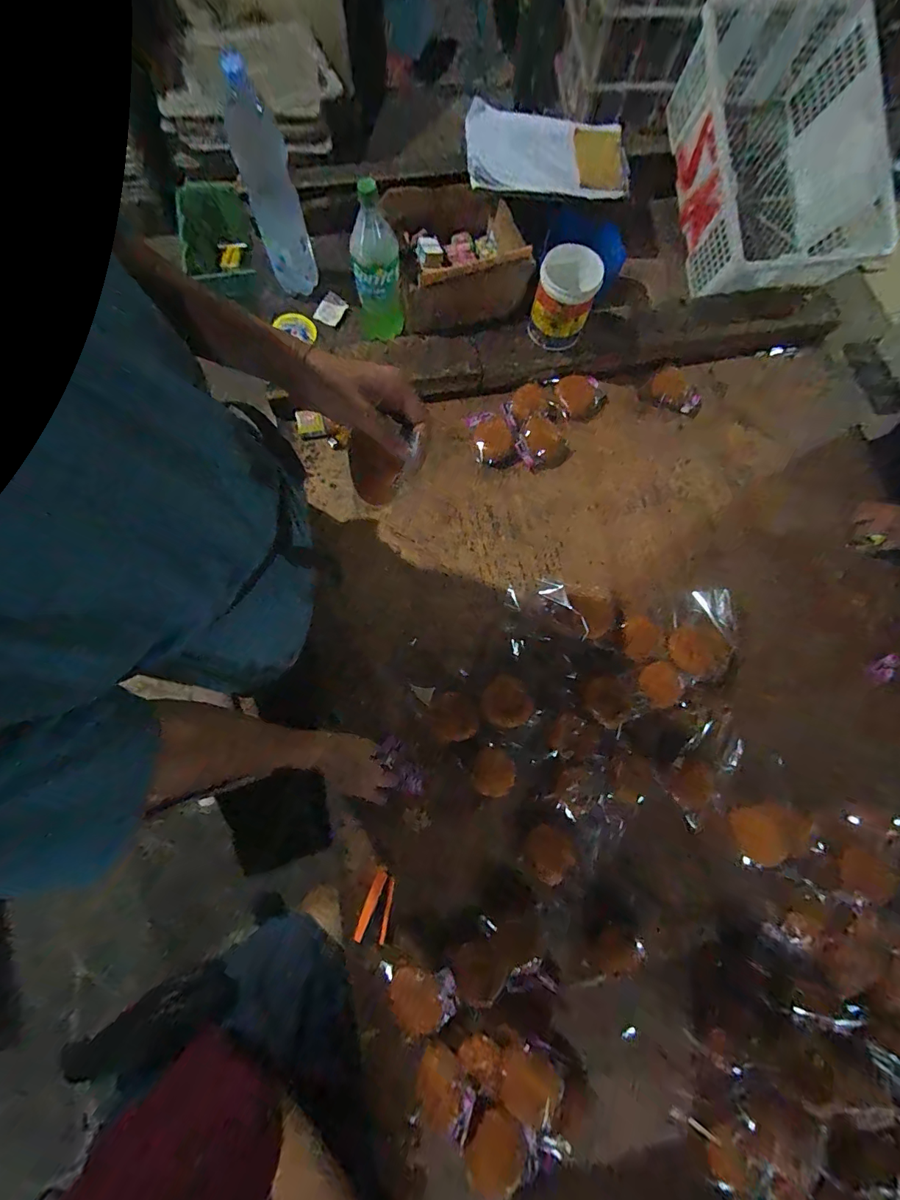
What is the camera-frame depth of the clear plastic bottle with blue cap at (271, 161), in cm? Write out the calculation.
Edges: (224, 49), (308, 296)
Actual span across the view ≈ 48.8 cm
Span in pixels = sqrt((308 - 224)^2 + (296 - 49)^2) = 261 px
Focal length ≈ 440 px
Depth = focal length * actual span / span in pixels = 440 * 48.8 / 261 = 82.3 cm
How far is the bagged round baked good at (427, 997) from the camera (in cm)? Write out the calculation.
Edges: (411, 964), (412, 1040)
Actual span across the view ≈ 10.9 cm
Span in pixels = sqrt((412 - 411)^2 + (1040 - 964)^2) = 76 px
Depth = focal length * actual span / span in pixels = 440 * 10.9 / 76 = 63.1 cm
